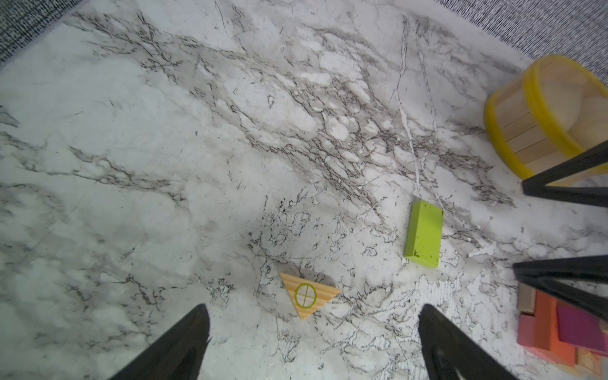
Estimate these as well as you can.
how much further does the gripper need to advance to be level with the tan triangle block located at (326, 292)
Give it in cm. -> 6.5cm
Figure out whether the tan triangle block located at (326, 292) lies left or right of the hand. -> Right
The gripper needs to line up with the lime green block located at (423, 243); what side-to-side move does that take, in cm? -> 11.4cm right
What is the depth value of the lime green block located at (423, 243), in cm? -> 21.5cm
